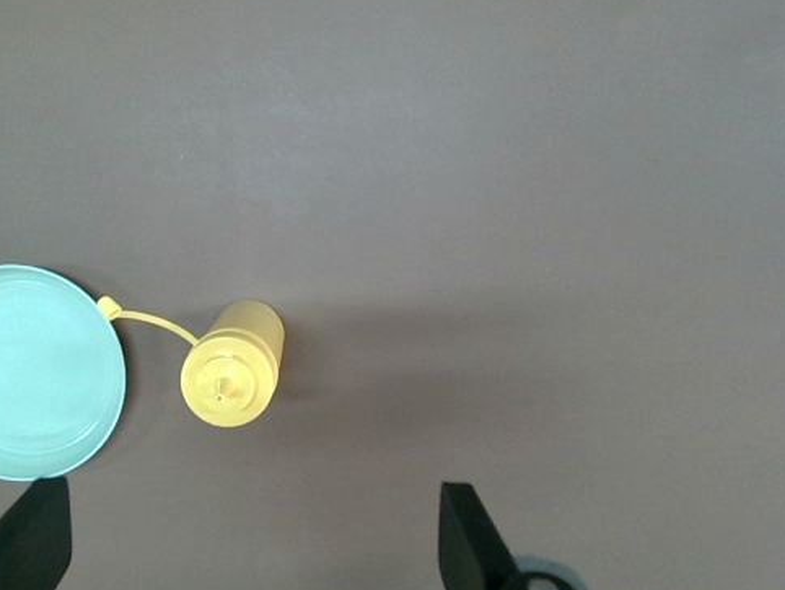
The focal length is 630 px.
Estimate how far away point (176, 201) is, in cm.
56.7
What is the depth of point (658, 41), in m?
0.539
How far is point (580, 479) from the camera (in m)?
0.579
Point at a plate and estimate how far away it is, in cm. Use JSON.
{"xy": [17, 359], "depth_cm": 58.0}
